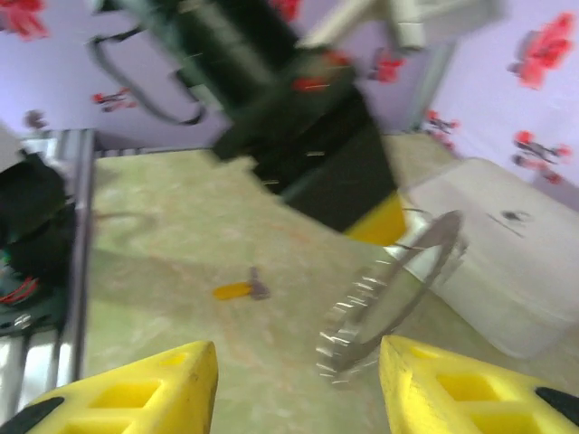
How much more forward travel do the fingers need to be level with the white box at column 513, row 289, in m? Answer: 0.255 m ahead.
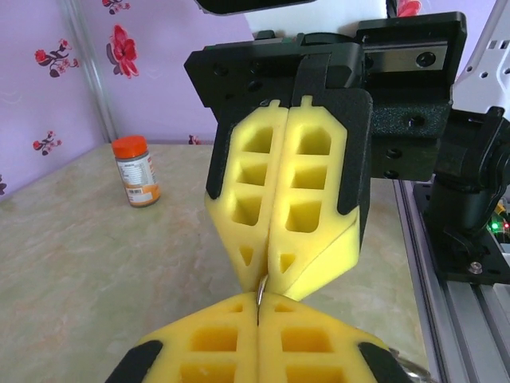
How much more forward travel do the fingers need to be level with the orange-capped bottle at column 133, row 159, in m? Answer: 0.372 m ahead.
